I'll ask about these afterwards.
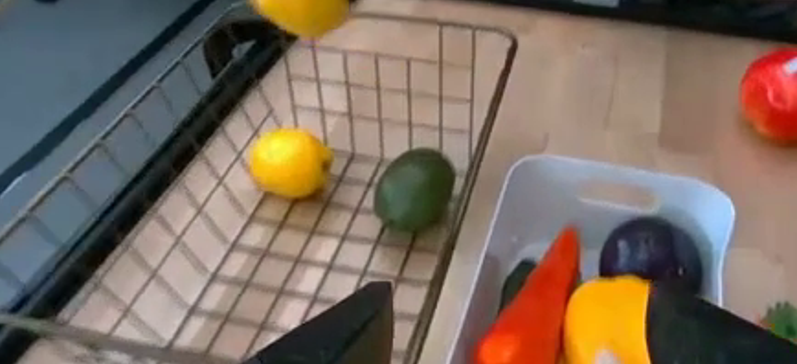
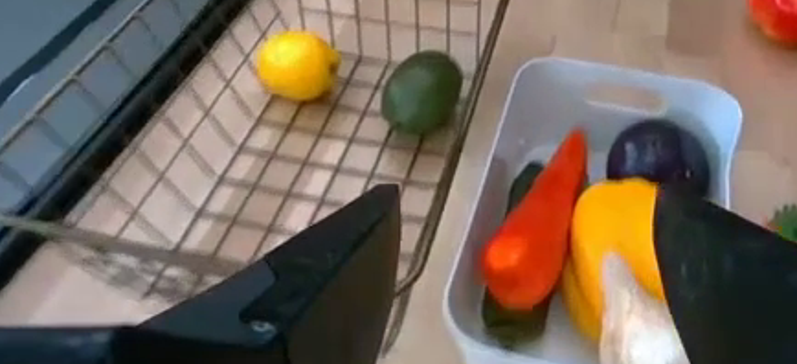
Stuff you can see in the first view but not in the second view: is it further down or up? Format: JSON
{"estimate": "up"}
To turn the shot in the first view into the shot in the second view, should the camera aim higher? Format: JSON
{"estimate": "no"}
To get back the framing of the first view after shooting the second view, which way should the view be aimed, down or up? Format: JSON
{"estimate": "up"}
